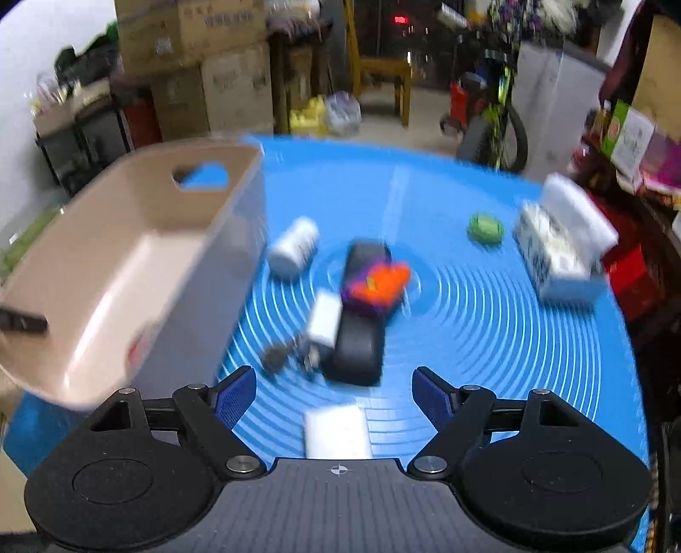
Is the tissue pack at column 558, row 251 more distant from the camera than 20 centimeters? Answer: yes
camera to the white bottle at column 294, row 247 distance pls Answer: approx. 32.0 centimeters
Range to the black case at column 358, row 349? Answer: approx. 26.3 centimeters
how far apart the white bottle at column 294, row 247 and the blue mat at column 490, row 323 Answer: approx. 21.7 centimeters
In this image, is the purple-and-orange utility knife at column 377, row 283 over 20 centimeters away from the camera? Answer: yes
